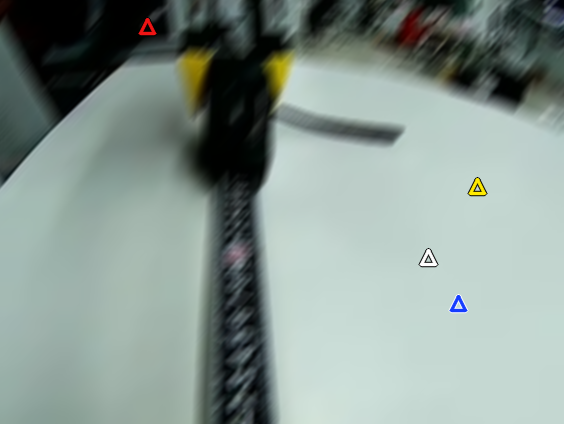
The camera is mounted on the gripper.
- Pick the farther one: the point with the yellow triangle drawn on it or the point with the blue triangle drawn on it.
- The point with the yellow triangle drawn on it
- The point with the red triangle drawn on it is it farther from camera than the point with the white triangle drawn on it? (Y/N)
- Y
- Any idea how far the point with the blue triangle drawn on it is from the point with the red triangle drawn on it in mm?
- 1095 millimetres
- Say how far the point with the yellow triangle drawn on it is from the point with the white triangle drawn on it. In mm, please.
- 146 millimetres
